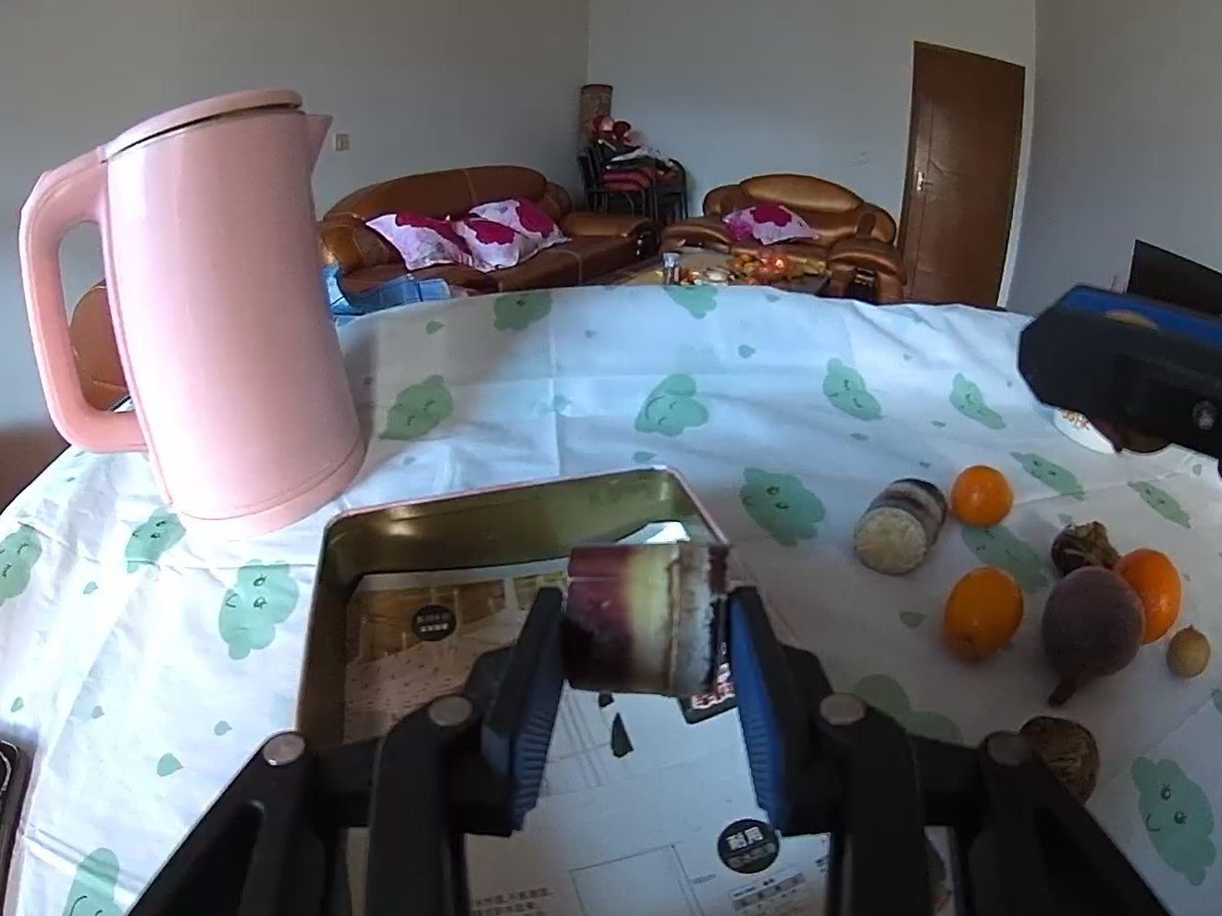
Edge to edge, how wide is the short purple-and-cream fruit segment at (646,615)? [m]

0.031 meters.

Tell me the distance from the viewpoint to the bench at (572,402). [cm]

38.5 centimeters.

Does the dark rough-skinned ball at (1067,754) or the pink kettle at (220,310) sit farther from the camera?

The pink kettle.

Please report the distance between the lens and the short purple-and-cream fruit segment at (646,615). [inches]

4.3 inches.

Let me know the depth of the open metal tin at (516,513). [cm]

23.6 centimeters.

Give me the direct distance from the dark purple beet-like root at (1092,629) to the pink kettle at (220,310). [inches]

16.3 inches.

